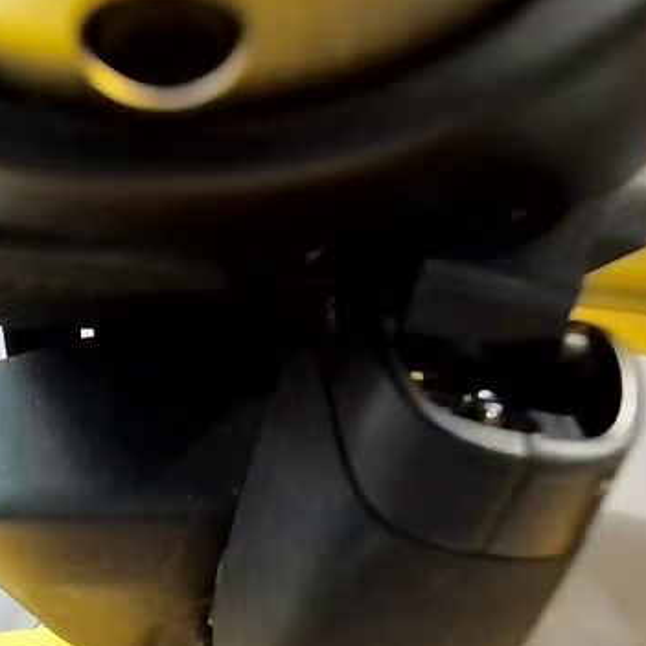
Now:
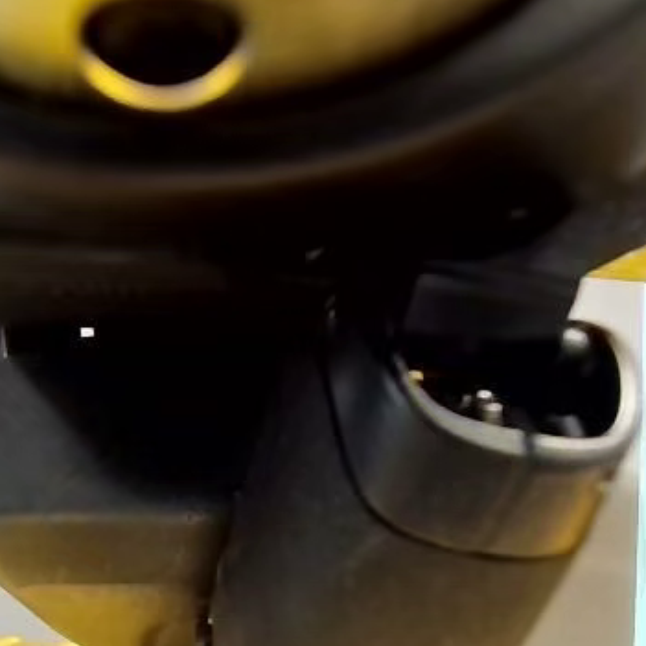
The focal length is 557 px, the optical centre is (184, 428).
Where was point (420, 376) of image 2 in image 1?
on the gripper
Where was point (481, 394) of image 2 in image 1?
on the gripper
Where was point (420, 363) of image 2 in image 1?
on the gripper
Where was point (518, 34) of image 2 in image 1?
on the gripper
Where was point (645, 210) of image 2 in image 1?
on the gripper
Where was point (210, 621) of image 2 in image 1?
on the gripper
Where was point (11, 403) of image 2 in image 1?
on the gripper
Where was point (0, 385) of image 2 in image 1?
on the gripper
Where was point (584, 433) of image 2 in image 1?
on the gripper
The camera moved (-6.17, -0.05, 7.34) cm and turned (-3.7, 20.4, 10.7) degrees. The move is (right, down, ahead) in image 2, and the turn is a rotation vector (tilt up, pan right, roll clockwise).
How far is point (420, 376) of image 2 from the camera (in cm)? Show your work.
Same point in image 1: it moves with the camera, so can't triangulate
Estimated depth ≈ 5.8 cm
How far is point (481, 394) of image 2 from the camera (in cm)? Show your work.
Same point in image 1: it moves with the camera, so can't triangulate
Estimated depth ≈ 5.6 cm
